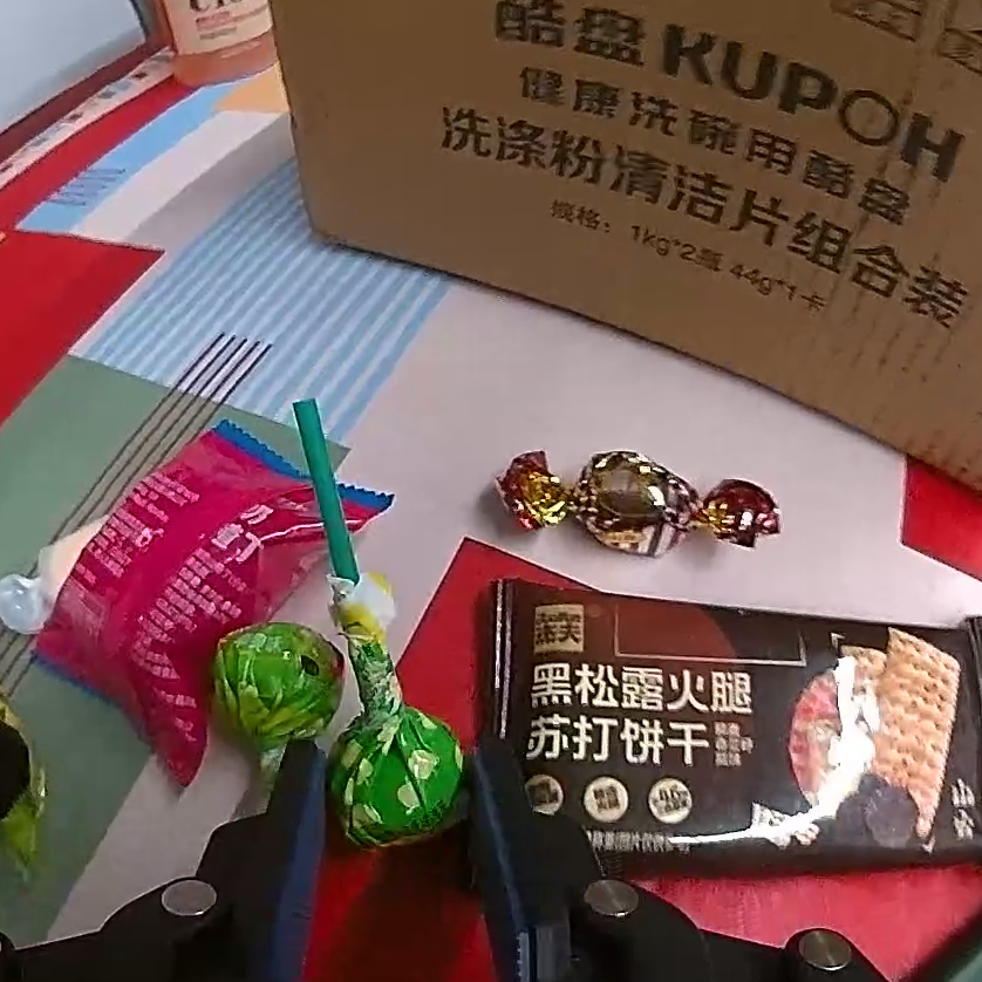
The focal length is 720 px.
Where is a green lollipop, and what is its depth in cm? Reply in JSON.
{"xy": [394, 769], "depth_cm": 10.9}
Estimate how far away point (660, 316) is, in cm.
17.7
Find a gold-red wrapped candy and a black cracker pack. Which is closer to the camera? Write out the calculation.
Gold-red wrapped candy: at (638, 500), depth ≈ 14.6 cm
Black cracker pack: at (729, 731), depth ≈ 12.2 cm
Depths: 12.2 < 14.6
Closer to the camera: black cracker pack
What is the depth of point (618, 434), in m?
0.18
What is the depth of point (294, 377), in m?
0.20
